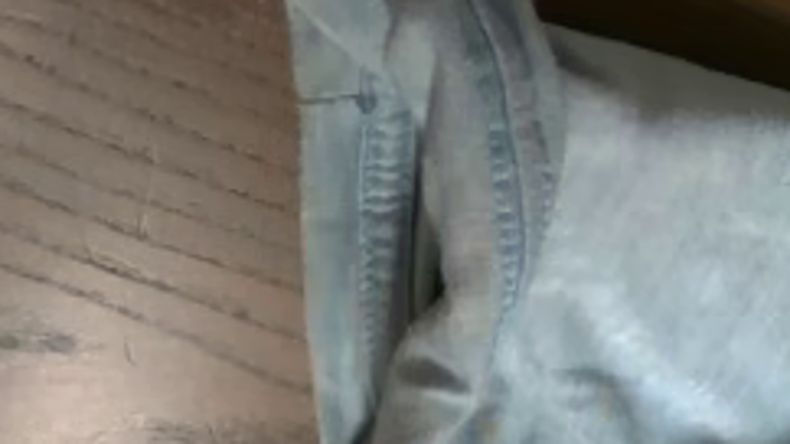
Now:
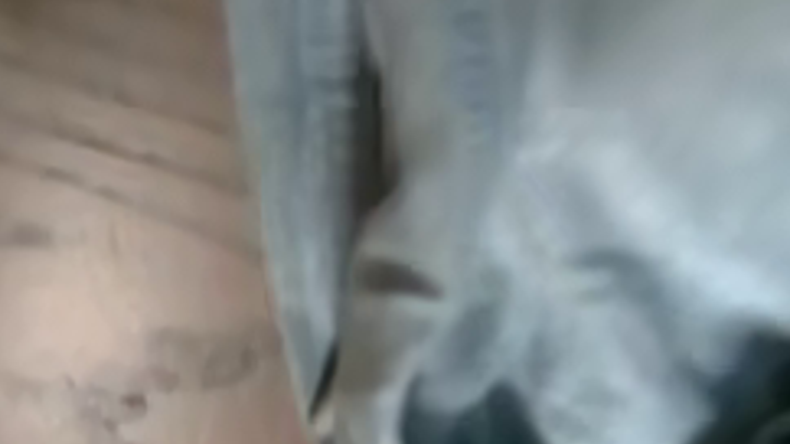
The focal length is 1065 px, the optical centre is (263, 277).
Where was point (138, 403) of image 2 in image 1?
out of view
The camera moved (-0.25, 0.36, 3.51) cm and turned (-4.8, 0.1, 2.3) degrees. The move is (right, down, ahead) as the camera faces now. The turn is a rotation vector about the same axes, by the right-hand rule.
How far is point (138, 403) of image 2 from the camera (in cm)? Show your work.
In image 1: out of view, so can't triangulate
Estimated depth: about 18.3 cm
